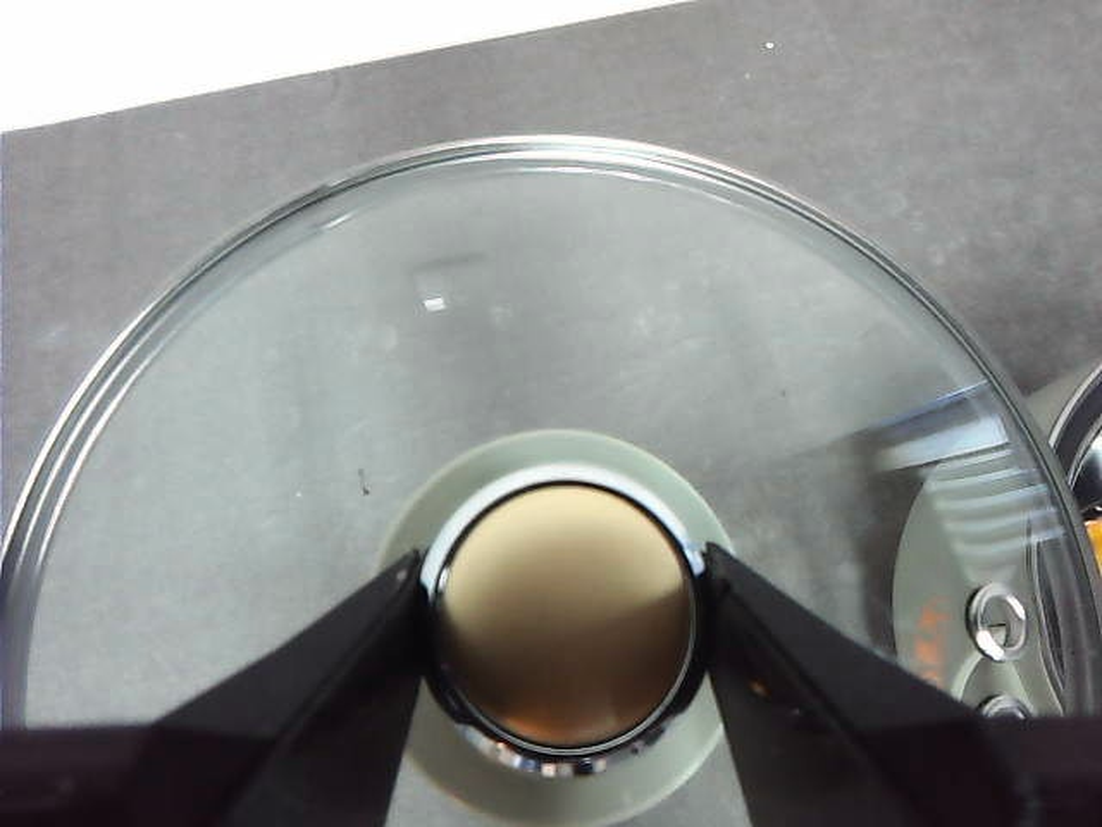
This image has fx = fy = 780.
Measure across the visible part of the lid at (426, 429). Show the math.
True span ≈ 21.4 cm
Opposite edges: (54, 433), (1025, 423)
Span in pixels = √((1025 − 54)² + (433 − 423)²) = 971 px
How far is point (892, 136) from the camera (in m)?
0.504
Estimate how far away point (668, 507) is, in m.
0.122
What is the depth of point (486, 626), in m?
0.112
